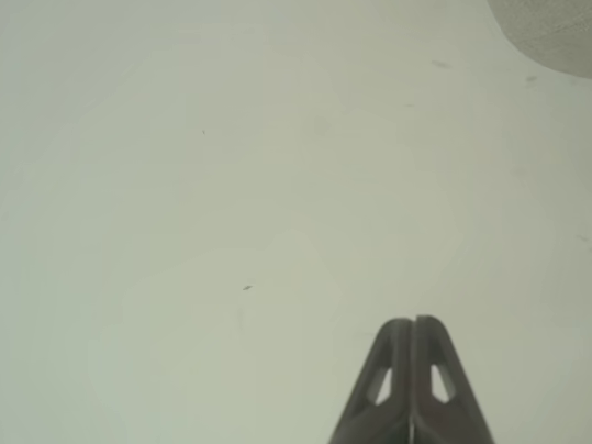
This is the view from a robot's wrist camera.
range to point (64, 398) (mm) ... 597
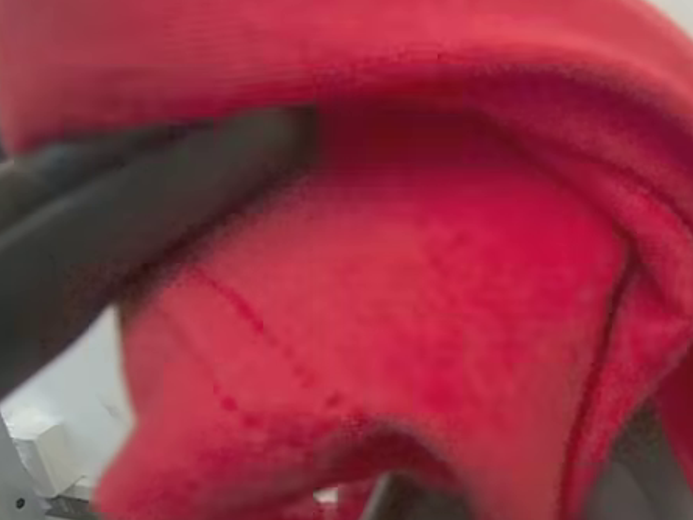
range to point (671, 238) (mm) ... 77
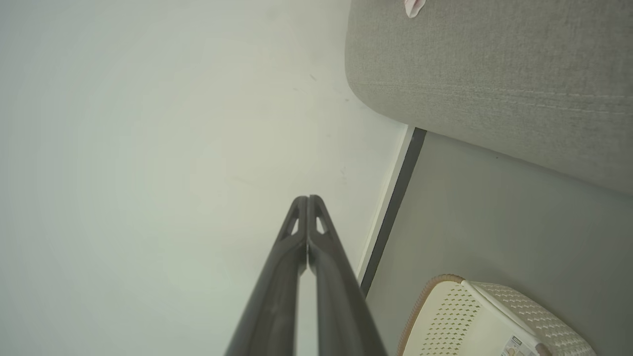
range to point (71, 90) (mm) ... 426
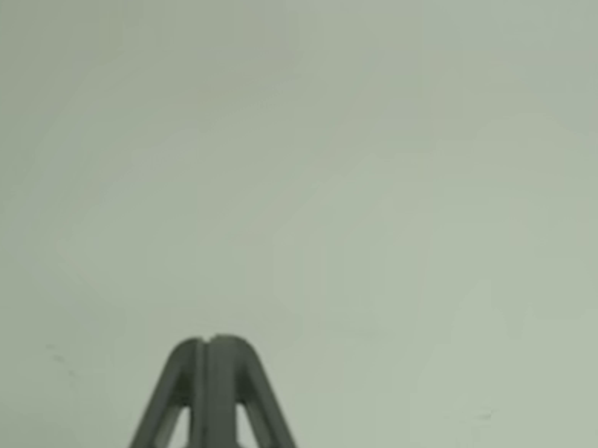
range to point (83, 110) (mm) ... 523
